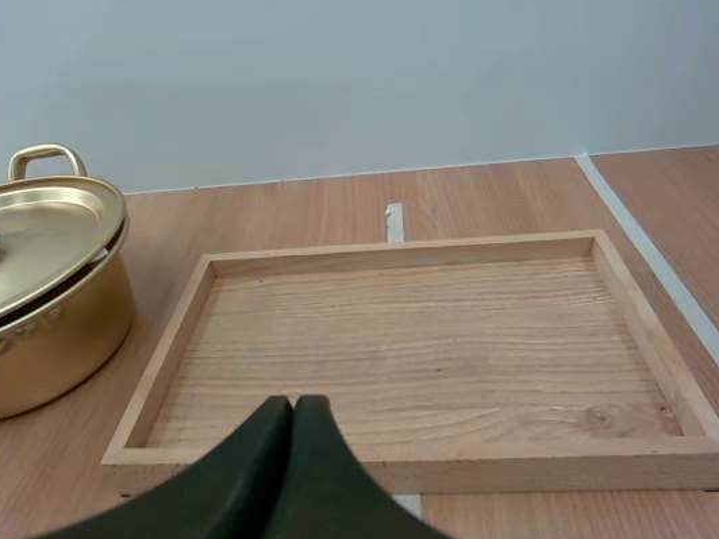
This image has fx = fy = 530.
Between the point at (287, 277) and the point at (687, 93), which is nearer the lens?
Answer: the point at (287, 277)
is the point at (180, 137) closer than 23 inches to the camera
(yes/no)
Answer: yes
What is the depth value of the point at (220, 207) (inches)?
Answer: around 17.9 inches
Tell me which of the point at (245, 114) and the point at (191, 481) sits nearer to the lens.
Answer: the point at (191, 481)
how far apart the point at (223, 8) and the point at (180, 137)
In inches, please.
Answer: around 4.6 inches
From where this photo was taken, how far away is the point at (223, 8) (inches)?
Answer: around 15.3 inches
